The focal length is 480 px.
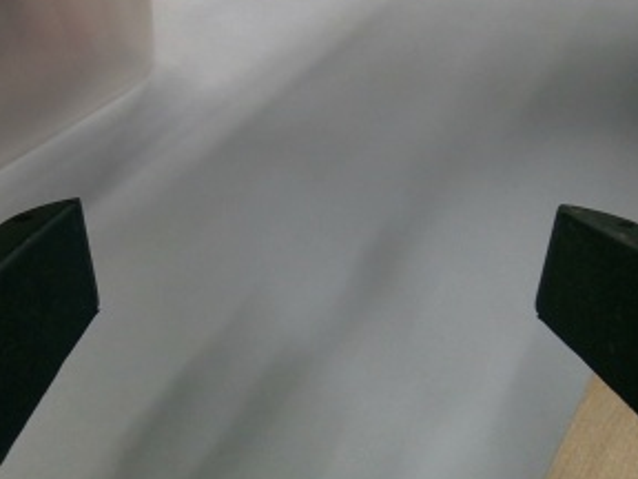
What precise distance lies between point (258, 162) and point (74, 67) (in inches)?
2.85

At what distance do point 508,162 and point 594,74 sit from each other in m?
0.082

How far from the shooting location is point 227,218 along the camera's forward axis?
0.540ft

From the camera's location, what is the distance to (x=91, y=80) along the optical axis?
0.563ft

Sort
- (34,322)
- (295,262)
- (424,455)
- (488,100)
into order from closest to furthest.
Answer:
(34,322)
(424,455)
(295,262)
(488,100)

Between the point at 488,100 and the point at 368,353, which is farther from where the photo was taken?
the point at 488,100

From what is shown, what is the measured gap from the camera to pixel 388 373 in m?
0.142

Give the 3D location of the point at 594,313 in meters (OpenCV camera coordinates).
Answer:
(0.048, 0.013, 0.088)

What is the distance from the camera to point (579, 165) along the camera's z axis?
0.653 ft

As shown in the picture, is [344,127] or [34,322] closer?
[34,322]

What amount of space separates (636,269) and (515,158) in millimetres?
127

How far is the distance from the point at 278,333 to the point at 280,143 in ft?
0.257

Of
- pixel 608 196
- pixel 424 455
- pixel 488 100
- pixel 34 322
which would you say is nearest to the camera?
pixel 34 322

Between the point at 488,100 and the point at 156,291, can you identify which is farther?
the point at 488,100

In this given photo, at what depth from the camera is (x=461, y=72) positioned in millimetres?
223

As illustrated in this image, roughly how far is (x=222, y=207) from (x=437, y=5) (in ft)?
0.548

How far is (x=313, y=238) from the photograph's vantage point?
164 millimetres

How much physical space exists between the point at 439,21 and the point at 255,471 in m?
0.221

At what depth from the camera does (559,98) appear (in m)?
0.221

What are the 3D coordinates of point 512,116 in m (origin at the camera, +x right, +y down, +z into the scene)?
(0.082, -0.053, 0.211)

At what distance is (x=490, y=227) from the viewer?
6.94 inches

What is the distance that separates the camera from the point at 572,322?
0.306 ft

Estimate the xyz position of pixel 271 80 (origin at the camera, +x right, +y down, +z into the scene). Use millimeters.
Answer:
(-21, -69, 206)
